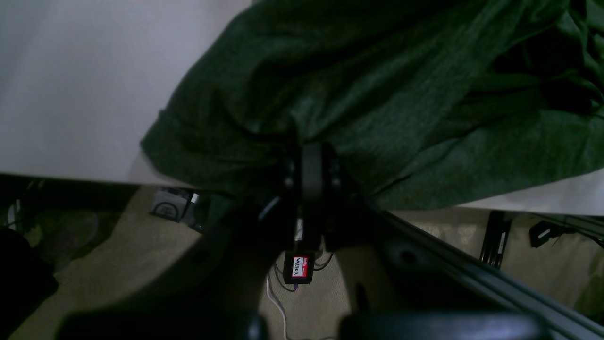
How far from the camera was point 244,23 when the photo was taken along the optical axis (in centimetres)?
11.2

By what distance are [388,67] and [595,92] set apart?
0.489 ft

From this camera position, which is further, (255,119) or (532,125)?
(532,125)

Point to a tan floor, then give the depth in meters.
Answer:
(137,236), 0.811 meters

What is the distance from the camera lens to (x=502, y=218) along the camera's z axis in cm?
113.6

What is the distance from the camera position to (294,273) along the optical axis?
2.774 ft

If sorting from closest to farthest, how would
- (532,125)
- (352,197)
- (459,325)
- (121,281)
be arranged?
(459,325)
(352,197)
(532,125)
(121,281)

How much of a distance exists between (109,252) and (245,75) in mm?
953

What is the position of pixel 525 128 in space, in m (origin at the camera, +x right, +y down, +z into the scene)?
(0.137, -0.028, 0.159)

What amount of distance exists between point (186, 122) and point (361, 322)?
4.33 inches

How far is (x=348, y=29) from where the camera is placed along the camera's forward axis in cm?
11.8

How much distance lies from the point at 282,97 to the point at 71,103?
0.094 meters

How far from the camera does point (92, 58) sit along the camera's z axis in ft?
0.370

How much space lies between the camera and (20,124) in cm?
11.0

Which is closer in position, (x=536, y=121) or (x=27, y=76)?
(x=27, y=76)

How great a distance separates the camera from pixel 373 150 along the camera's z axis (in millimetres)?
124

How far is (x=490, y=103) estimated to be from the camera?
159 millimetres

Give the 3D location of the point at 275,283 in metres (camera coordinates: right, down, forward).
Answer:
(-0.115, 0.410, 0.947)
